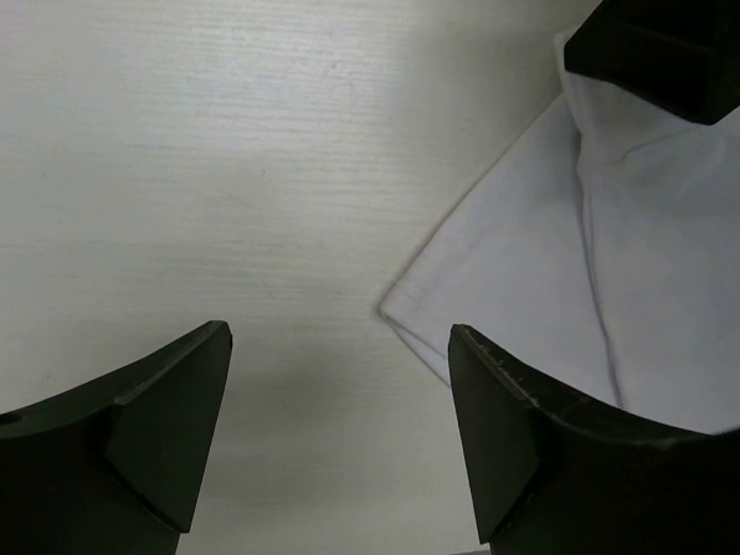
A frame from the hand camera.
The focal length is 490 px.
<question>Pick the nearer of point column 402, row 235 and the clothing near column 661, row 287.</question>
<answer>Point column 402, row 235</answer>
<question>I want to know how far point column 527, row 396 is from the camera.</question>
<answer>3.5 inches</answer>
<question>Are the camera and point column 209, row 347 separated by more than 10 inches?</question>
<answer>No</answer>
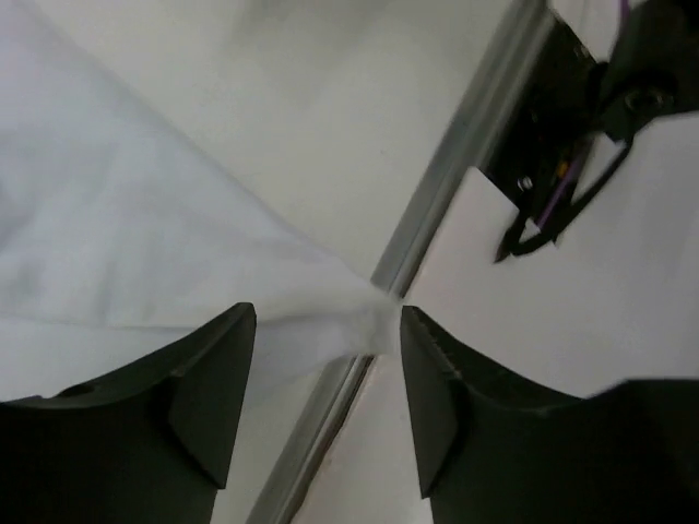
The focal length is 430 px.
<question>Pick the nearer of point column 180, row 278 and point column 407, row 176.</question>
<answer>Point column 180, row 278</answer>
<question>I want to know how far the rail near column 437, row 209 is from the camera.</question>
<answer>14.0 inches</answer>
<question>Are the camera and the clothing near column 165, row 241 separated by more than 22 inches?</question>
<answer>No</answer>
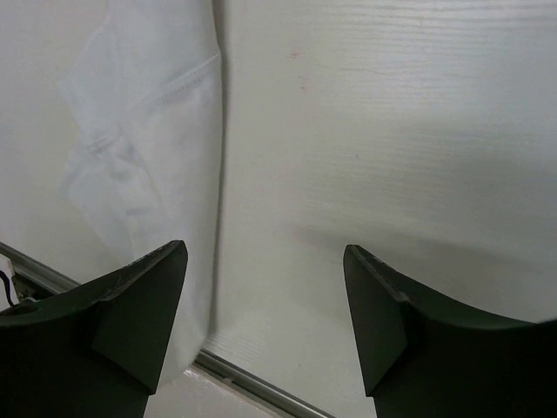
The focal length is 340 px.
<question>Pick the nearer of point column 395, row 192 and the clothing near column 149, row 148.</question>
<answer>Point column 395, row 192</answer>
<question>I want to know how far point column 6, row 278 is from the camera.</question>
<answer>24.2 inches</answer>
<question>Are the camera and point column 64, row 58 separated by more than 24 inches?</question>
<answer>No</answer>
